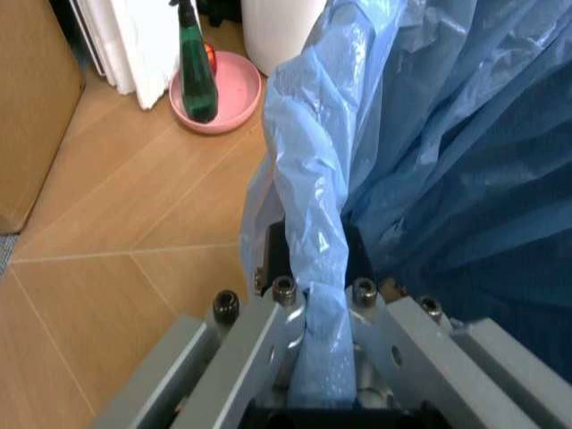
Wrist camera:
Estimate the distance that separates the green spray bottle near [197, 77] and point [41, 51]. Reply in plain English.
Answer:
The vector from the green spray bottle near [197, 77] to point [41, 51] has a length of 29.2 cm.
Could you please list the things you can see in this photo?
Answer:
I can see a gripper, blue plastic, a green bottle, a pink dish, a white container, a brown panel and a tiled floor.
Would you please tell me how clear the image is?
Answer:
Fairly clear, but slightly soft.
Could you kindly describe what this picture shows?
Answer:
A metal gripper is holding a bunched-up piece of translucent blue plastic above a tan tiled floor, with a green bottle in a pink dish in the background.
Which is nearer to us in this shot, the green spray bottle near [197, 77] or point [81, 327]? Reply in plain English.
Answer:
From the camera's viewpoint, the closer of the green spray bottle near [197, 77] and point [81, 327] is point [81, 327].
